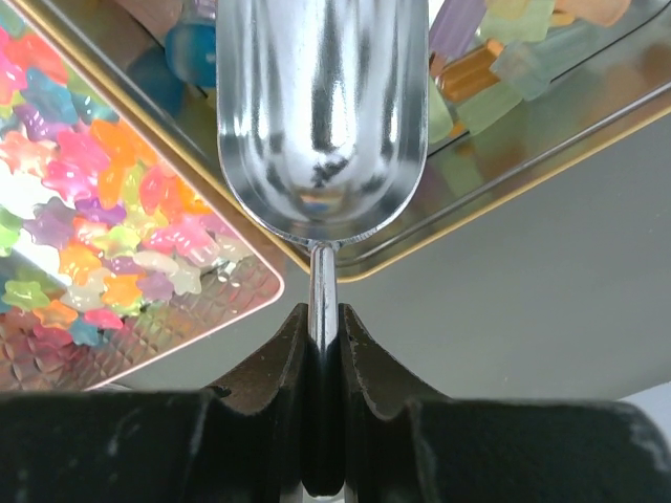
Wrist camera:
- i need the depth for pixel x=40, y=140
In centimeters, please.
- ~16.1 cm
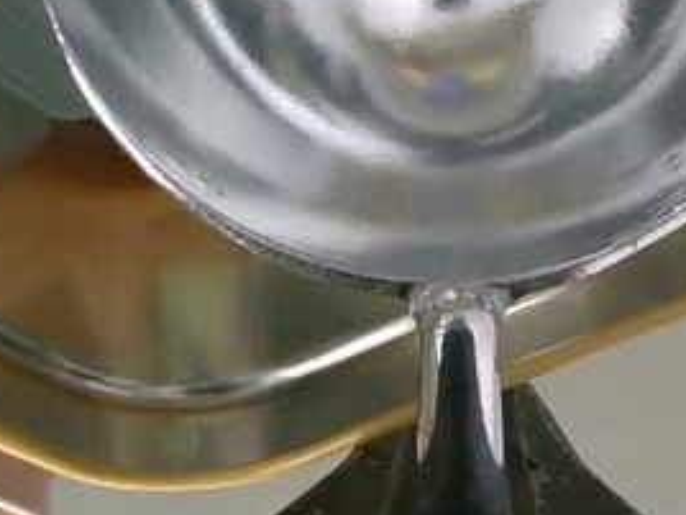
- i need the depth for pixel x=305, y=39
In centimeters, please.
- ~10.4 cm
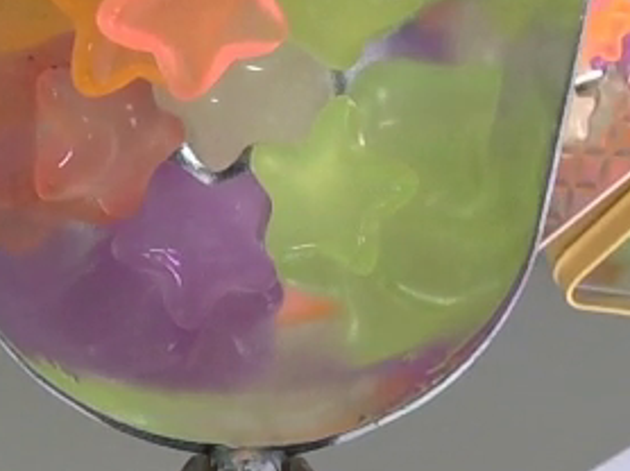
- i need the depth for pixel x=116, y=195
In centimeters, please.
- ~13.1 cm
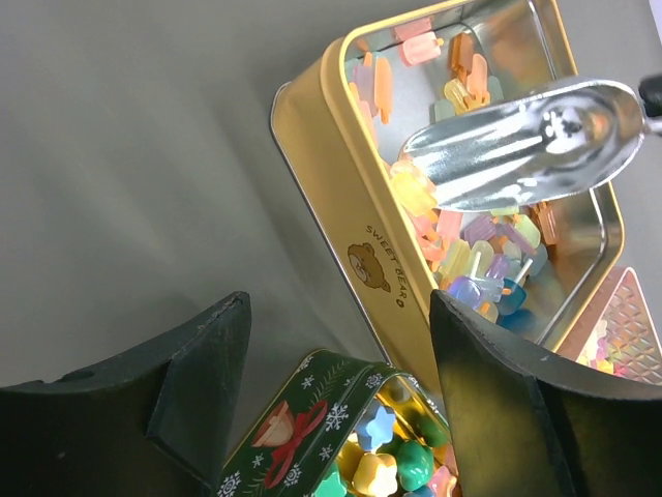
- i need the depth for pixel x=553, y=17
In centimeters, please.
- ~24.0 cm
